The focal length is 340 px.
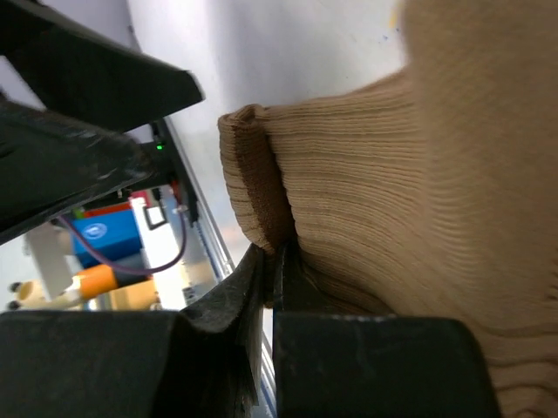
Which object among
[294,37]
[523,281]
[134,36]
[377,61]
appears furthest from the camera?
[134,36]

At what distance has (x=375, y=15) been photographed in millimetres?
80

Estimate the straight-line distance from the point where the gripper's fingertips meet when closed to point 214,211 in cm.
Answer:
18.9

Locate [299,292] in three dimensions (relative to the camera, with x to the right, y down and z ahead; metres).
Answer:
(0.003, 0.022, 0.089)

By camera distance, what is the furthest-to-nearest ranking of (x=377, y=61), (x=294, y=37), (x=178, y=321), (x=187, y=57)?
1. (x=187, y=57)
2. (x=294, y=37)
3. (x=377, y=61)
4. (x=178, y=321)

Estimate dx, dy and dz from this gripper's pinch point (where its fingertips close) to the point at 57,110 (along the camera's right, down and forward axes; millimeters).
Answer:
(-104, -65, 13)

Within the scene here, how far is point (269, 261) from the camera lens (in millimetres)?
119

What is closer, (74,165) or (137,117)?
(74,165)

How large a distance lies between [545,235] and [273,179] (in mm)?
91

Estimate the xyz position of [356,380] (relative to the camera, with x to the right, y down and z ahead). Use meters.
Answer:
(0.006, 0.015, 0.030)

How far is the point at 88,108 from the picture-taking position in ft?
0.529

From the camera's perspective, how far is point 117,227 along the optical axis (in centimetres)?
264.0

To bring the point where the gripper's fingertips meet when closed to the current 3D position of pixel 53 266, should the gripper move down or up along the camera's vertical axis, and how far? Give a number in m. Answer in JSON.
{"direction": "down", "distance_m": 0.151}

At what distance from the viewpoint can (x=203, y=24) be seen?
0.200 m

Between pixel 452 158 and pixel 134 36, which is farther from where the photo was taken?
pixel 134 36

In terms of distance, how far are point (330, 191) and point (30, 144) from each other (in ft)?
0.286

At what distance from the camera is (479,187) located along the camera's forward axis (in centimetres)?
5.8

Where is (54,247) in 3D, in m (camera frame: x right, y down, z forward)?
(-0.679, 0.119, 0.994)

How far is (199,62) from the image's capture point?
0.759ft

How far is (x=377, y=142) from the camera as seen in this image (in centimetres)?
8.6

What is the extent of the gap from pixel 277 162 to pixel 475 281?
3.24 inches

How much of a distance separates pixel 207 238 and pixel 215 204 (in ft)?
0.318

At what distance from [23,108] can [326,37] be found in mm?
89

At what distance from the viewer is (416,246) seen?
0.265ft

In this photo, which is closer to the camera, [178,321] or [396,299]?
[178,321]

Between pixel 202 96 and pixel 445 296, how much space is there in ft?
0.429

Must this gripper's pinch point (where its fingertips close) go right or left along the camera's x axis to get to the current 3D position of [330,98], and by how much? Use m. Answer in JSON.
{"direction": "right", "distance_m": 0.018}
